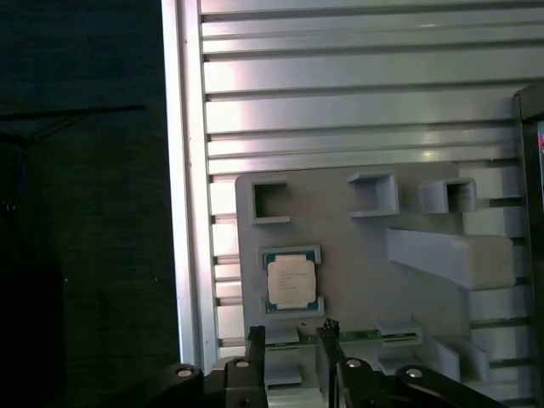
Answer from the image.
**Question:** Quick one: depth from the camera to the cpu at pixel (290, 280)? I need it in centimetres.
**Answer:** Approximately 30.5 centimetres.

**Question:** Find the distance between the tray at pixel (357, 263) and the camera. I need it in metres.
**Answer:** Approximately 0.322 metres.

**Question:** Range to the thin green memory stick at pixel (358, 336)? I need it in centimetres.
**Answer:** Approximately 30.9 centimetres.

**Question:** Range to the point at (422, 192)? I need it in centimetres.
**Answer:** Approximately 32.0 centimetres.

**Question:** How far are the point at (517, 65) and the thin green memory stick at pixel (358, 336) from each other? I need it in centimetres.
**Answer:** Approximately 31.1 centimetres.

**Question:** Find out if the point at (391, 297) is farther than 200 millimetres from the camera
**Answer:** Yes.

